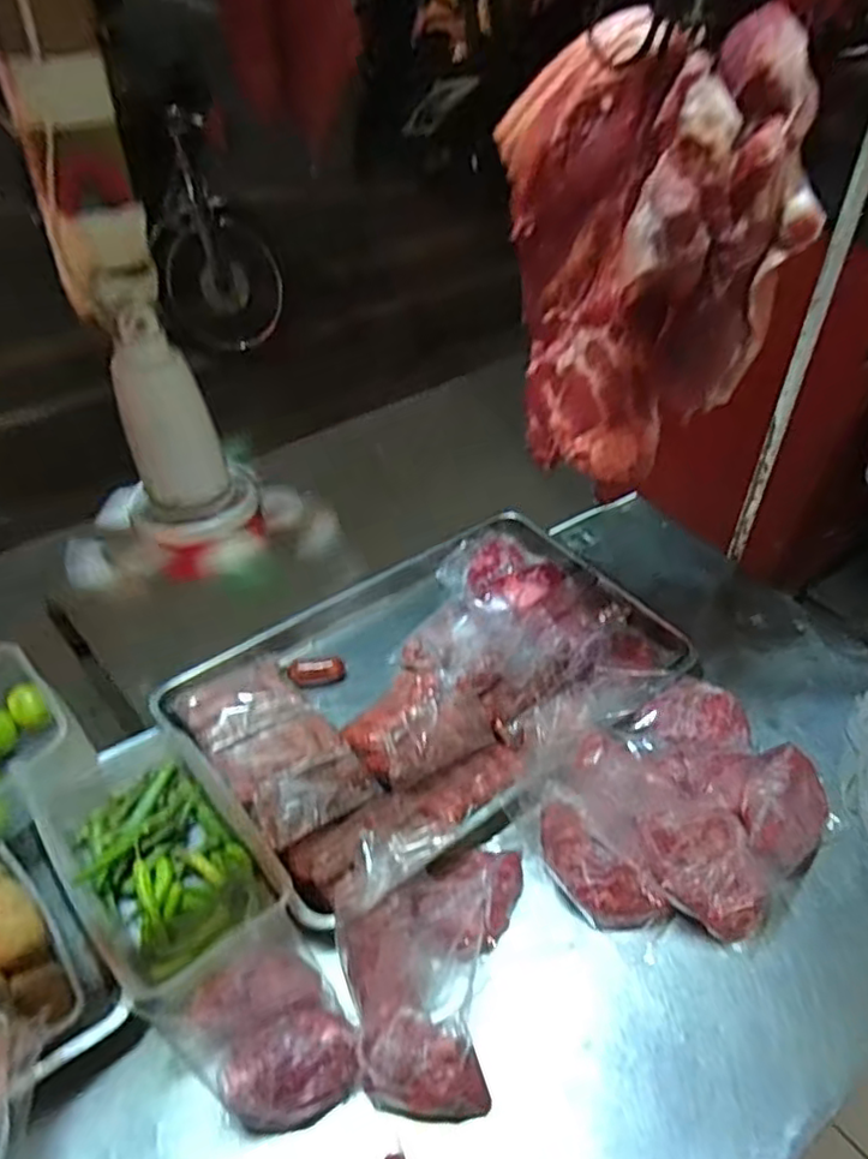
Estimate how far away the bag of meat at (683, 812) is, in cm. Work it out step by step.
Opposite edges: (738, 702), (574, 907)
True span ≈ 28.1 cm
Span in pixels = √((738 − 574)² + (907 − 702)²) = 263 px
Focal length ≈ 740 px
Depth = focal length × true span / span in pixels = 740 × 28.1 / 263 = 79.1 cm
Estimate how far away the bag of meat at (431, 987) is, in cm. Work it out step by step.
Opposite edges: (471, 851), (431, 1122)
True span ≈ 25.3 cm
Span in pixels = √((471 − 431)² + (1122 − 851)²) = 274 px
Depth = focal length × true span / span in pixels = 740 × 25.3 / 274 = 68.3 cm
